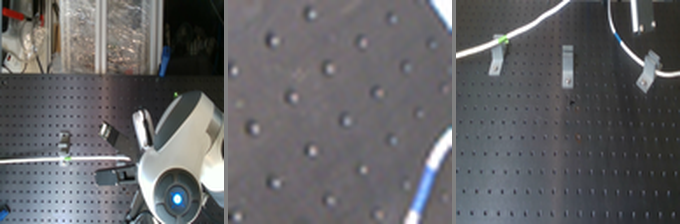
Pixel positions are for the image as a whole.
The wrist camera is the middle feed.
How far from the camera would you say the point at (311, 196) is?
Roughly 25.7 cm
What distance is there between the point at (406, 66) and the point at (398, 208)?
Roughly 6.9 cm
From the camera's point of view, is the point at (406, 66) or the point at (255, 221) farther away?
The point at (406, 66)
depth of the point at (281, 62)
Roughly 24.4 cm
